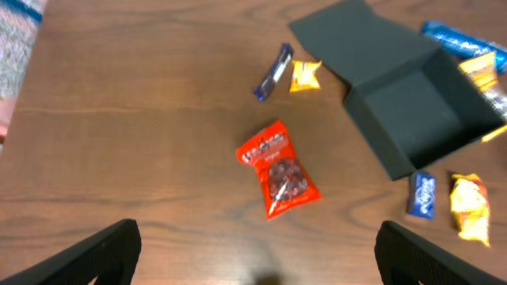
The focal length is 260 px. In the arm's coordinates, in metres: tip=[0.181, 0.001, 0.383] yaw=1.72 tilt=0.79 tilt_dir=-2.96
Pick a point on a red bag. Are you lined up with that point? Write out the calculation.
Red bag: pixel (266, 153)
Going straight down, the gripper lands at: (261, 231)
Gap right in the image: about 0.011 m
Gap up in the image: about 0.138 m
Image right, in the arm's axes = (cos(yaw), sin(yaw)) = (cos(1.72), sin(1.72)) = (-0.149, 0.989)
Image up, in the arm's axes = (-sin(yaw), cos(yaw)) = (-0.989, -0.149)
Move = gap right * image right + gap up * image up = 0.011 * (-0.149, 0.989) + 0.138 * (-0.989, -0.149) = (-0.138, -0.010) m
New position = tip + move = (0.181, 0.001) + (-0.138, -0.010) = (0.043, -0.009) m
Length of the move = sqrt((-0.138)^2 + (-0.010)^2) = 0.138 m
Lined up (within 0.02 m)? 0.138 >= 0.02, so no
